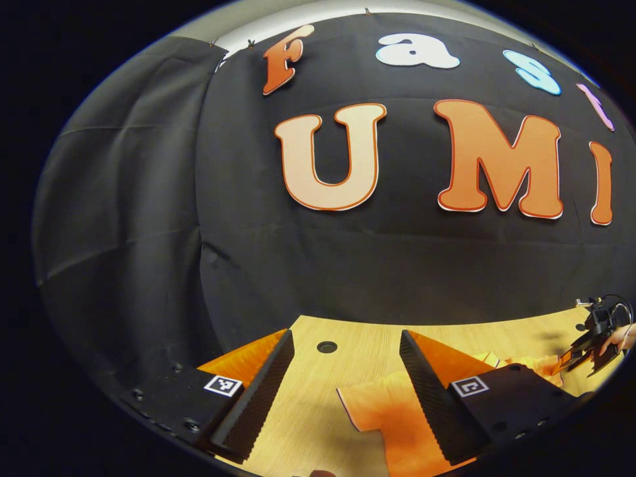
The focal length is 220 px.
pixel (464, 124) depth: 325 millimeters.
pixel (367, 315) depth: 607 millimeters.
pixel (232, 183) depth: 602 millimeters.
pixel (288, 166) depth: 567 millimeters.
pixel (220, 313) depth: 653 millimeters.
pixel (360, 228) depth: 528 millimeters.
